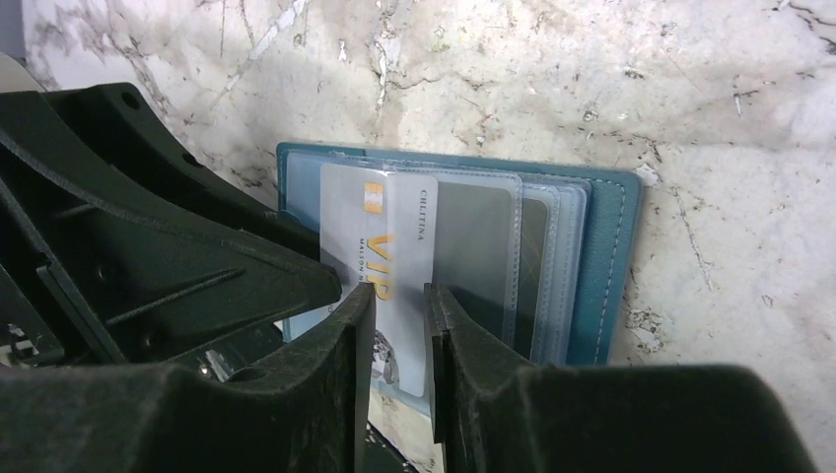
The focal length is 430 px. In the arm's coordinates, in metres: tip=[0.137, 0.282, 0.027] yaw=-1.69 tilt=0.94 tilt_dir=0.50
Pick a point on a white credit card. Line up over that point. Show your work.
White credit card: at (379, 206)
Where the gripper would land: (415, 287)
Offset right in the picture ≈ -0.016 m
Offset up in the picture ≈ 0.029 m
Picture right, in the arm's axes = (cos(yaw), sin(yaw)) = (cos(-1.69), sin(-1.69)) = (-0.119, -0.993)
Picture up, in the arm's axes = (-sin(yaw), cos(yaw)) = (0.993, -0.119)
Move = offset right × picture right + offset up × picture up = -0.016 × (-0.119, -0.993) + 0.029 × (0.993, -0.119) = (0.031, 0.012) m
Goal = tip + move = (0.137, 0.282) + (0.031, 0.012) = (0.168, 0.294) m
Length of the move = √(0.031² + 0.012²) = 0.033 m
Lined up already (within 0.02 m)? 0.033 ≥ 0.02, so no
